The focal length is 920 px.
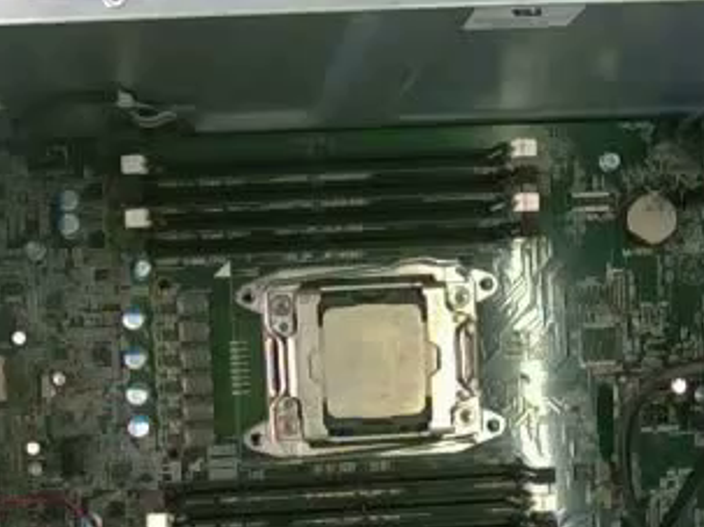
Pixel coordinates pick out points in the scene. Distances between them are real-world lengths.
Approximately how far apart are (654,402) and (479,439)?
2.78 inches

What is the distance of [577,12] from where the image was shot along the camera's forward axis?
262 mm

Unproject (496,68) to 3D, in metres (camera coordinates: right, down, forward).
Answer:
(0.045, -0.062, 0.311)

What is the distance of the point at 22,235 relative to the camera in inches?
13.57

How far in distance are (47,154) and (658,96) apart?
0.742 ft

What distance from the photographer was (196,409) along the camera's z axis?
1.128 ft

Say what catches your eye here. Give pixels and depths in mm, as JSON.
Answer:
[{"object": "motherboard", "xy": [435, 289], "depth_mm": 362}]

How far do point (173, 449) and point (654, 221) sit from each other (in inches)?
8.19

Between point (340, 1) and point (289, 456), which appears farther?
point (289, 456)

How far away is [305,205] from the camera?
0.361m

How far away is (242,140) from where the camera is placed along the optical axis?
14.15 inches

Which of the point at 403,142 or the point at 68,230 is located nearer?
the point at 68,230

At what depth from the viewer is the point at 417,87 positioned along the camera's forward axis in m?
0.327

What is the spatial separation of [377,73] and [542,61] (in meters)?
0.051

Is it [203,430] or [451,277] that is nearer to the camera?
[203,430]

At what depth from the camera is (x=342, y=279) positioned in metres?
0.358

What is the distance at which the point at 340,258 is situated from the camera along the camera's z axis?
0.360 meters

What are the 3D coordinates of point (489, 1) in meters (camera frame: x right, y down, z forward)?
(0.030, -0.059, 0.223)
